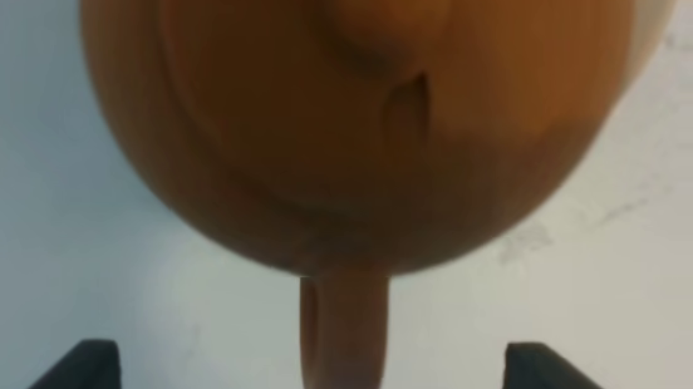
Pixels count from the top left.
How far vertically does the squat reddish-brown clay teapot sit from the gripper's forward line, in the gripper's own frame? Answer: 50mm up
